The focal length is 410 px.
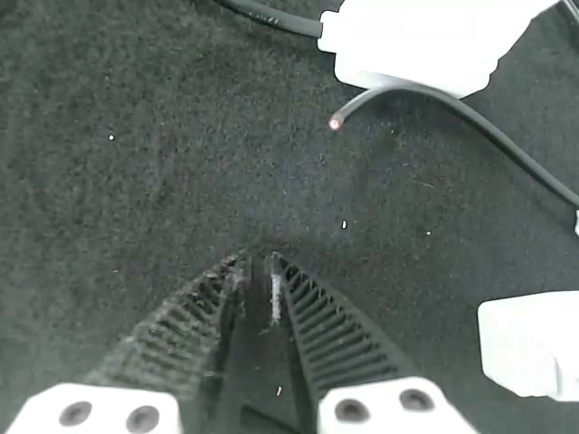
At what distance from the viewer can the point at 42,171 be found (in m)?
0.128

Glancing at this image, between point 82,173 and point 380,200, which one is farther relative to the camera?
point 380,200

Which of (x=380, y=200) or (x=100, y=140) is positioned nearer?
(x=100, y=140)

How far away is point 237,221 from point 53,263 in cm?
5.8

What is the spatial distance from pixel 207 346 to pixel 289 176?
0.238ft

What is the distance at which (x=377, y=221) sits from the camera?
0.510 ft

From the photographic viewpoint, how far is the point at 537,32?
184 millimetres

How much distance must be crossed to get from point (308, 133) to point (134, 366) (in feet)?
0.318

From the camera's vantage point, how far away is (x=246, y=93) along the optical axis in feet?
0.474

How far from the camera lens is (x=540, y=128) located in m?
0.183

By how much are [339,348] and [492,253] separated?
10.8cm

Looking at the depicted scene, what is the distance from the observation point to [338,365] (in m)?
0.089

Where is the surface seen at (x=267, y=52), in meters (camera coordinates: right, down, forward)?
(-0.011, -0.061, 0.152)

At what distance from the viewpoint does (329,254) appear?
150mm

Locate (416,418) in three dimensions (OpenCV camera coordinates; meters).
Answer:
(0.022, 0.036, 0.074)

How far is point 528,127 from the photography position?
18.2cm

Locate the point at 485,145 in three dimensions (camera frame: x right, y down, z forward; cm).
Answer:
(8.0, -3.1, 17.5)

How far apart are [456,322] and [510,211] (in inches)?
2.15

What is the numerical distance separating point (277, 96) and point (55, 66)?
74mm

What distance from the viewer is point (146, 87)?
0.447ft
